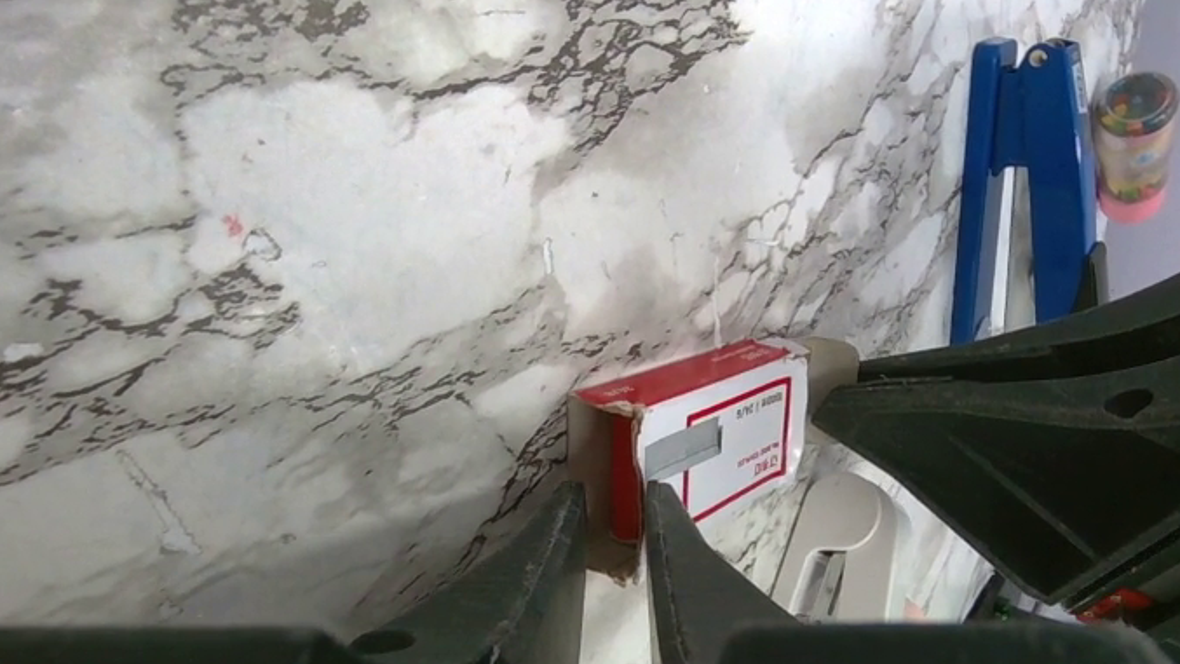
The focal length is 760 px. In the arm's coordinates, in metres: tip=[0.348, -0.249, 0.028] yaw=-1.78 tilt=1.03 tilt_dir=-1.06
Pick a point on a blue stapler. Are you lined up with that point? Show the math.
Blue stapler: at (1027, 98)
Going straight down, the gripper lands at: (564, 482)
Gap right in the image ≈ 0.232 m
Gap up in the image ≈ 0.095 m
Image right, in the arm's axes = (cos(yaw), sin(yaw)) = (cos(-1.78), sin(-1.78)) = (-0.208, -0.978)
Image up, in the arm's axes = (-sin(yaw), cos(yaw)) = (0.978, -0.208)
Move = gap right × image right + gap up × image up = 0.232 × (-0.208, -0.978) + 0.095 × (0.978, -0.208) = (0.045, -0.247) m
Target = tip + move = (0.348, -0.249) + (0.045, -0.247) = (0.393, -0.496) m
Distance to move = √(0.045² + (-0.247)²) = 0.251 m
Lined up (within 0.02 m)? 0.251 ≥ 0.02, so no
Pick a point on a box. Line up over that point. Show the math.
Box: at (692, 424)
Going straight down, the gripper lands at: (564, 482)
Gap right in the image ≈ 0.022 m
Gap up in the image ≈ 0.011 m
Image right, in the arm's axes = (cos(yaw), sin(yaw)) = (cos(-1.78), sin(-1.78)) = (-0.208, -0.978)
Image up, in the arm's axes = (-sin(yaw), cos(yaw)) = (0.978, -0.208)
Move = gap right × image right + gap up × image up = 0.022 × (-0.208, -0.978) + 0.011 × (0.978, -0.208) = (0.006, -0.024) m
Target = tip + move = (0.348, -0.249) + (0.006, -0.024) = (0.354, -0.273) m
Distance to move = √(0.006² + (-0.024)²) = 0.025 m
Lined up to begin with (within 0.02 m)? 0.025 ≥ 0.02, so no
